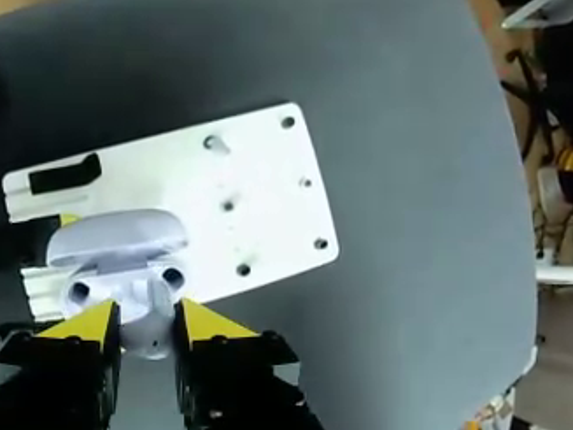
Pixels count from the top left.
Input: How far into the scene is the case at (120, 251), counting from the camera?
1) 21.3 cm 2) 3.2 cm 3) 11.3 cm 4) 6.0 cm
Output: 3
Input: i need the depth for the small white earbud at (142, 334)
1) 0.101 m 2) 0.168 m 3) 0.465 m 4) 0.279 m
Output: 1
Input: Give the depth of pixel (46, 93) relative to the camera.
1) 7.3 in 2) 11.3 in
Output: 2
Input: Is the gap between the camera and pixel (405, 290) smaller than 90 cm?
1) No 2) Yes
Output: 2
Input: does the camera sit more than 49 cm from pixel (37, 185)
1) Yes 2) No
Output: 2
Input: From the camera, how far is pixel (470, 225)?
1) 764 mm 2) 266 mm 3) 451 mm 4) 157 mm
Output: 3
